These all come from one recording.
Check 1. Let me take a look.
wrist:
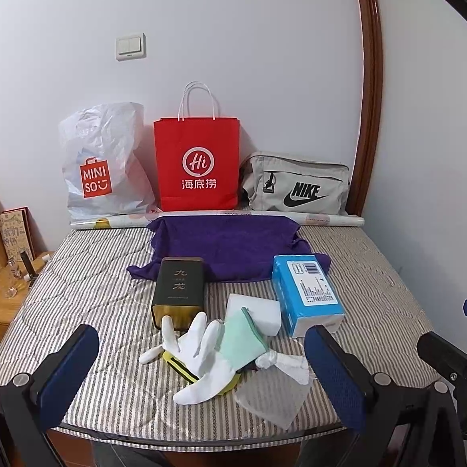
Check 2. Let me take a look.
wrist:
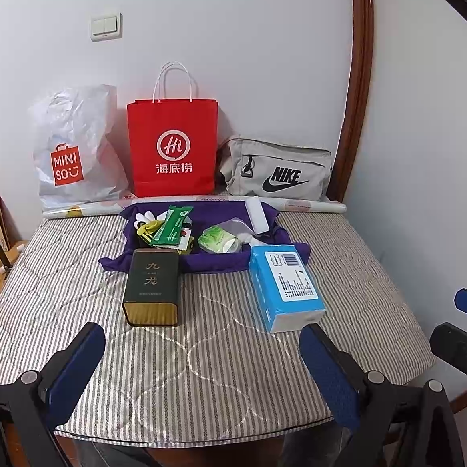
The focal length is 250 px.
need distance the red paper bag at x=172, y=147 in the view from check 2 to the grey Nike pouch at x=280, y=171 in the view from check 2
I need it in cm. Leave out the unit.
30.3
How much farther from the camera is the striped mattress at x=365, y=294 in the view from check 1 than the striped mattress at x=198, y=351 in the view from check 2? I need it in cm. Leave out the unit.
10.2
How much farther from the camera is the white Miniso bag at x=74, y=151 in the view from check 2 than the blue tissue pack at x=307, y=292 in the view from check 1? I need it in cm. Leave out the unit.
12.1
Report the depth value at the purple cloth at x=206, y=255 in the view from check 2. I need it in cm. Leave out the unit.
45.6
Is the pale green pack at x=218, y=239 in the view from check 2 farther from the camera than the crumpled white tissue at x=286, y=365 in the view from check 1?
yes
